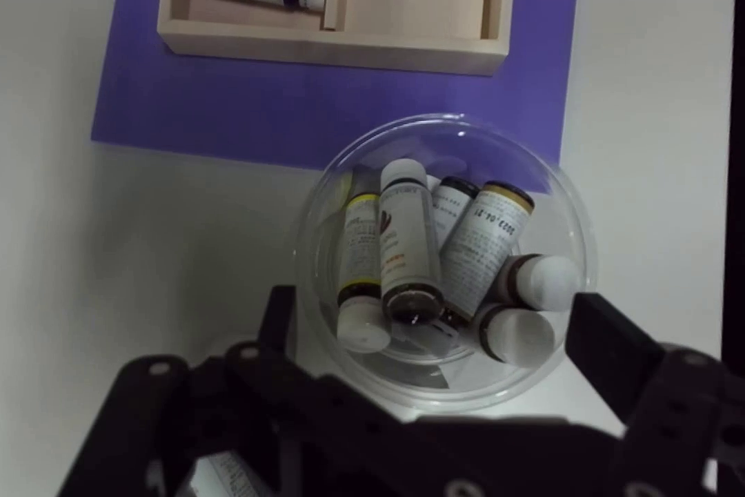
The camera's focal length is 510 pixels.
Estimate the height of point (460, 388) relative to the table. Approximately 5.4 centimetres.
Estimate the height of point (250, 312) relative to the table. Approximately 0.0 centimetres.
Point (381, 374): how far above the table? Approximately 5.6 centimetres.
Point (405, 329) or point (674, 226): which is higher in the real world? Point (405, 329).
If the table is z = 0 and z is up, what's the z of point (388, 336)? Approximately 7.2 centimetres.
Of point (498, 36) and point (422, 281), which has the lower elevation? Point (498, 36).
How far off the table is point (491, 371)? Approximately 5.5 centimetres.
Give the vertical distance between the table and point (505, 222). Approximately 6.4 centimetres.
